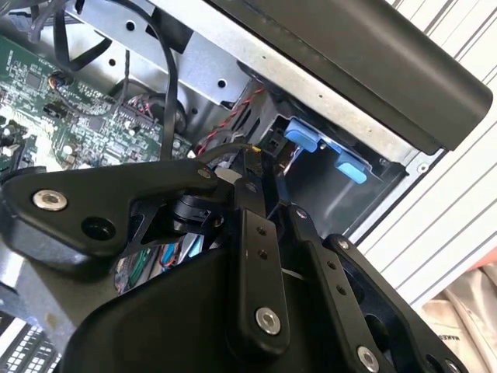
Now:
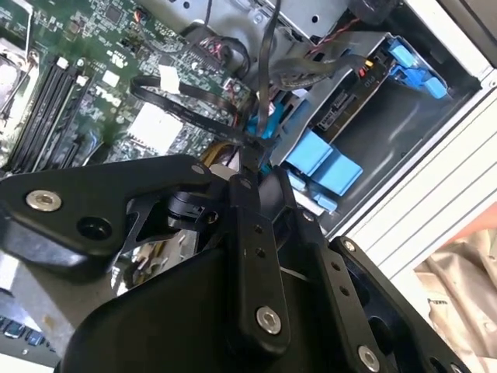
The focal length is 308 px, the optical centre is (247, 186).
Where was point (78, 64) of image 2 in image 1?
[5, 133]
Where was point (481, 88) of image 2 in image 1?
[407, 173]
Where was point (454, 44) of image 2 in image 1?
[359, 129]
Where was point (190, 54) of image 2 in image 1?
[120, 114]
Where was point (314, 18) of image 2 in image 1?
[221, 82]
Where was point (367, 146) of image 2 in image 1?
hidden
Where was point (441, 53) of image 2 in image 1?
[347, 136]
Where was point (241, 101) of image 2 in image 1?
[184, 156]
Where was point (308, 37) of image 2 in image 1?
[218, 103]
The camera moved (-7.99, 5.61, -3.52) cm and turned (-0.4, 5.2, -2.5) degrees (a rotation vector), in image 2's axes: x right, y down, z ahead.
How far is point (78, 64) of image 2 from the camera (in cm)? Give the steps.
Match in image 1: (5, 133)
Lens distortion: small
Without the rotation = (5, 133) rotated by (0.4, -5.2, 2.5) degrees = (-41, 114)
Disparity in x = -41 - 78 = -119 px
Pixels from centre = -41 - 247 = -288 px
Depth = (focal length * move right - pixels from centre * move ahead) / disparity = (308 * (-7.99) - (-288) * (-3.52)) / (-119) = (-2460.92 - 1013.76) / (-119) = -3474.68 / (-119) = 29.2 cm
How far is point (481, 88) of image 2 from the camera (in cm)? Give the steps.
Match in image 1: (407, 173)
Lens distortion: small
Without the rotation = (407, 173) rotated by (0.4, -5.2, 2.5) degrees = (373, 178)
Disparity in x = 373 - 481 = -108 px
Pixels from centre = 373 - 247 = 126 px
Depth = (focal length * move right - pixels from centre * move ahead) / disparity = (308 * (-7.99) - 126 * (-3.52)) / (-108) = (-2460.92 - (-443.52)) / (-108) = -2017.4 / (-108) = 18.7 cm
